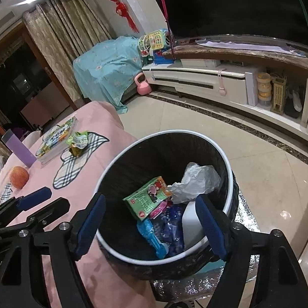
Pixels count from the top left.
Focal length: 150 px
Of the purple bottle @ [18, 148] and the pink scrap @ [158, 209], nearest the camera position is the pink scrap.
